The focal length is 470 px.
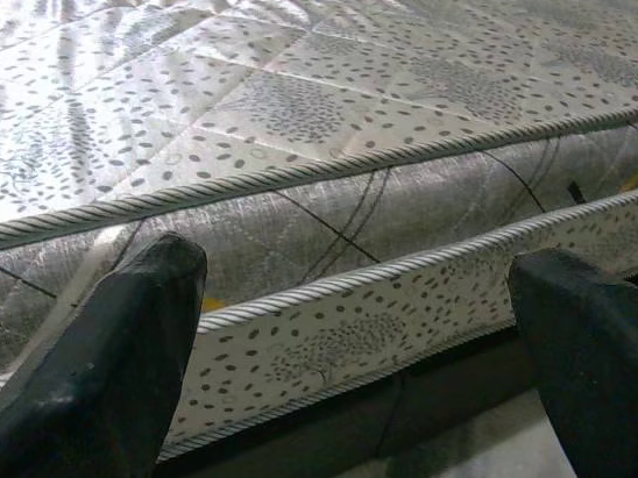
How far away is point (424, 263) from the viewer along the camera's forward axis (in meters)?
0.302

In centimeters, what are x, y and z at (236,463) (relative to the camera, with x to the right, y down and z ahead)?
(-6.7, 18.3, 38.3)

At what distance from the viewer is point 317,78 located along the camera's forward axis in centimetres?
35.9

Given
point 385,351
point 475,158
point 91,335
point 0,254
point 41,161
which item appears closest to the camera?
point 91,335

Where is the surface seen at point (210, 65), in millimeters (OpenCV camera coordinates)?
(-84, -134, 364)

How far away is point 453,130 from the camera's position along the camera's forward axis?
1.043 feet

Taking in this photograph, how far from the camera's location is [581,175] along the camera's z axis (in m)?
0.345

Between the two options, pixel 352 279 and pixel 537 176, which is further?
pixel 537 176

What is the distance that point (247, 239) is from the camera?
0.253 m

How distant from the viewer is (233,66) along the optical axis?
365 millimetres

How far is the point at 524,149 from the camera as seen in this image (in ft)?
1.043

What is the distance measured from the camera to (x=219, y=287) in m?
0.255

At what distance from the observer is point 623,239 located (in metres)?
0.427

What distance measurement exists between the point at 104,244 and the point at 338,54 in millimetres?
263

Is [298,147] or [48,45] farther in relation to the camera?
[48,45]

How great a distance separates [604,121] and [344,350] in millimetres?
255

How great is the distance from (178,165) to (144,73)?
0.125 metres

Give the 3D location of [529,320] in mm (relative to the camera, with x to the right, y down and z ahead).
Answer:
(42, 16, 94)

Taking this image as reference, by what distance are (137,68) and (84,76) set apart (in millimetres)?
38

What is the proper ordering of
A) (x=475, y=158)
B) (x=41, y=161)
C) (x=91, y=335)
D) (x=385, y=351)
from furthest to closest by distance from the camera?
(x=385, y=351), (x=475, y=158), (x=41, y=161), (x=91, y=335)

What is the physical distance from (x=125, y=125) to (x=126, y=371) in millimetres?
265

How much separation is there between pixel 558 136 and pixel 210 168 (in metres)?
0.241

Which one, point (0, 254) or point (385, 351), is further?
point (385, 351)
